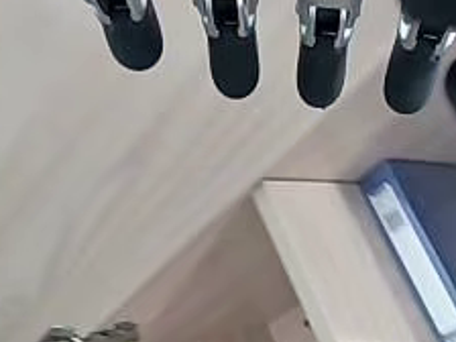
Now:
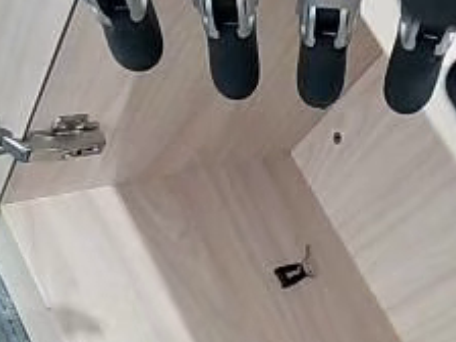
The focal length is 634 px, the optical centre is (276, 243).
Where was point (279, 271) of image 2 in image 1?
out of view
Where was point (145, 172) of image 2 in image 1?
out of view
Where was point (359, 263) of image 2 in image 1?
out of view
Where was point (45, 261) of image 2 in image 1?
out of view
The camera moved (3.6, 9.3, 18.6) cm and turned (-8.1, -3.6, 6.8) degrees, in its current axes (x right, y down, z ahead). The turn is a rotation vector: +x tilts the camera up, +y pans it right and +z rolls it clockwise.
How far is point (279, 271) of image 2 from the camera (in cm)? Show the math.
In image 1: out of view, so can't triangulate
Estimated depth ≈ 61.9 cm
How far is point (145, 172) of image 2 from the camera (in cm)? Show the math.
In image 1: out of view, so can't triangulate
Estimated depth ≈ 57.0 cm
